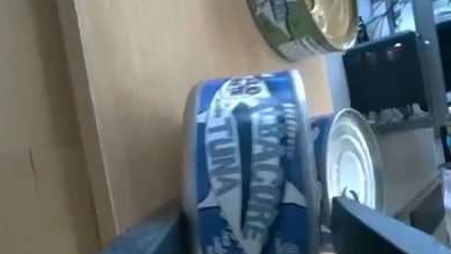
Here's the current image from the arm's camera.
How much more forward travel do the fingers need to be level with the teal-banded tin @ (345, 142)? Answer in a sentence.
Along the gripper's pointing direction, the teal-banded tin @ (345, 142) lies ahead of the fingertips by 0.103 m.
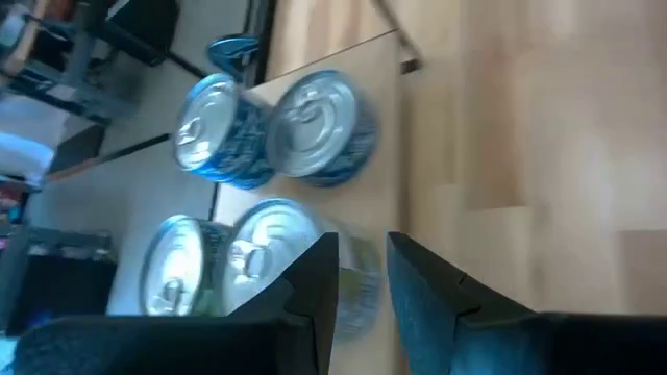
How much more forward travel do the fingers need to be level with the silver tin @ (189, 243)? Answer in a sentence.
Along the gripper's pointing direction, the silver tin @ (189, 243) lies ahead of the fingertips by 0.110 m.
